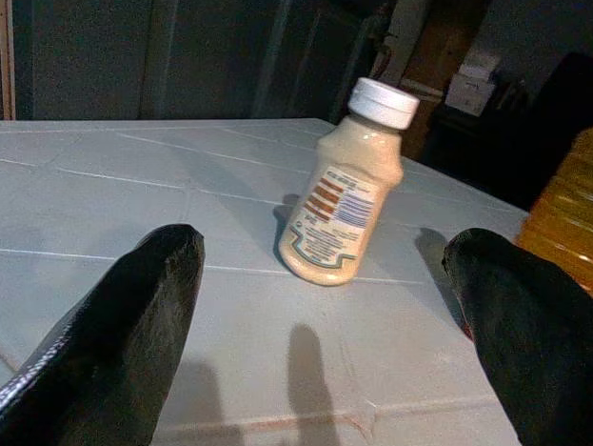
1. Tell me the distance from the viewpoint to the point at x=382, y=257. Answer in cm. No need to be exact.
Depth: 34 centimeters.
2. I'd like to know how much farther the point at x=74, y=161 is than the cream bottle at pixel x=342, y=211 from where the camera is. Answer in cm. No need to be exact.
Looks like 7 centimeters.
3. Estimate the true distance between the point at x=74, y=161 and the cream bottle at pixel x=342, y=211. Answer in cm. No need to be exact.
About 23 centimeters, straight-line.
